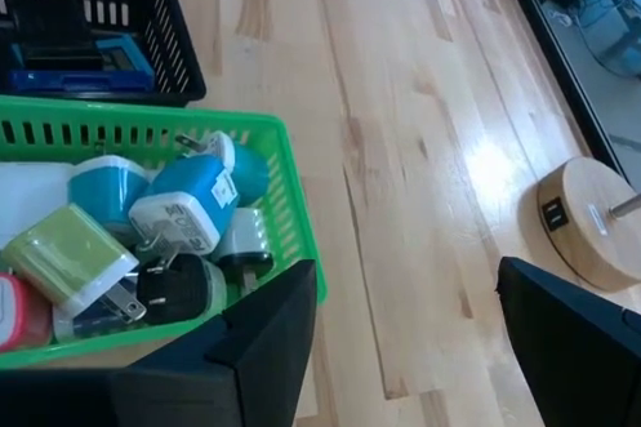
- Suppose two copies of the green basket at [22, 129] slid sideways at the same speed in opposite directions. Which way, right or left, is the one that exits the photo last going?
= right
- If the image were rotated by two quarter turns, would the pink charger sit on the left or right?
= right
